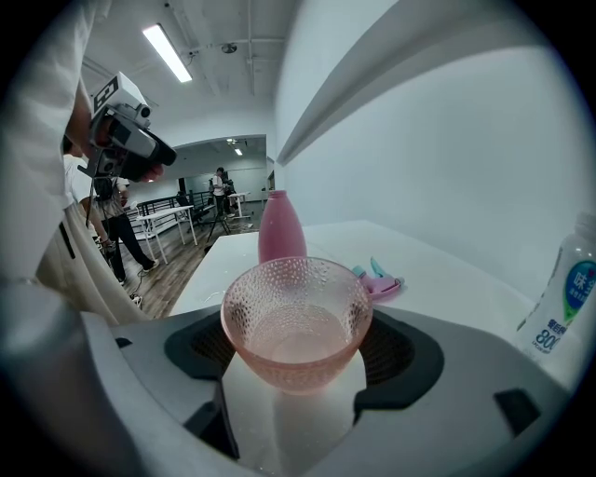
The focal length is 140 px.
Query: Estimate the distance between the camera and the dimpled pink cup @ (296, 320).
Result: 9.5 cm.
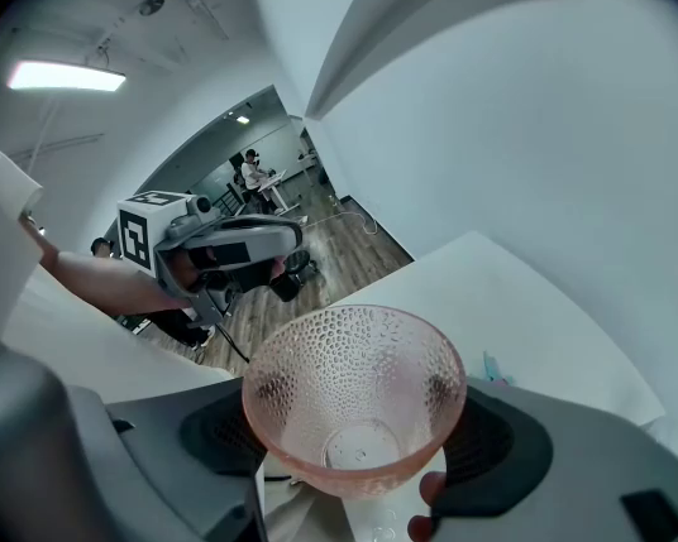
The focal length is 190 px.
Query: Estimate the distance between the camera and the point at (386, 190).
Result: 135.0 cm.
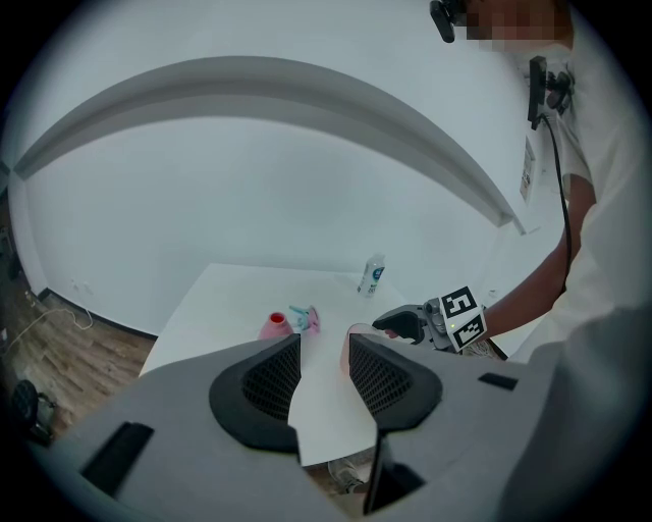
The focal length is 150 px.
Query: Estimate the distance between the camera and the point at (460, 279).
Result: 109.0 cm.
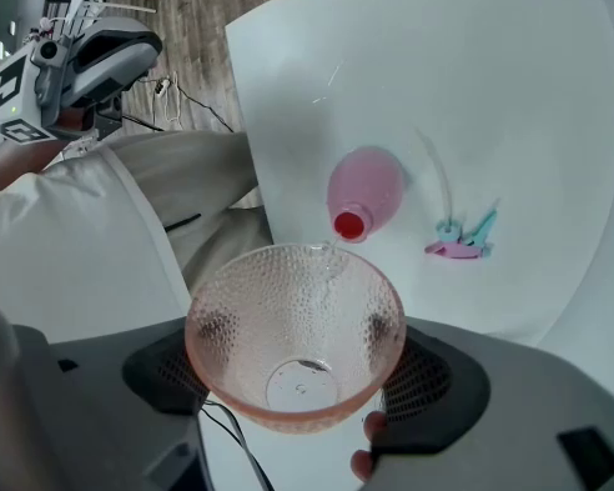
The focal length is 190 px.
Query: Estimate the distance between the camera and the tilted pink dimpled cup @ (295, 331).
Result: 10.7 cm.
